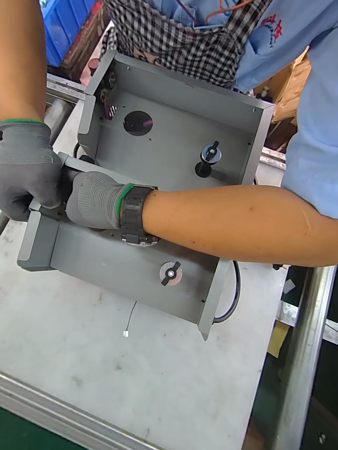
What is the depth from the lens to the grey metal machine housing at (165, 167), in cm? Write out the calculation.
Edge pixels: (182, 76), (113, 293)
Physical span across the line of sight ≈ 36.9 cm
Span in the image = √((182 − 113)² + (293 − 76)²) = 228 px
Focal length ≈ 180 px
Depth = focal length × physical span ÷ span in the image = 180 × 36.9 ÷ 228 = 29.1 cm
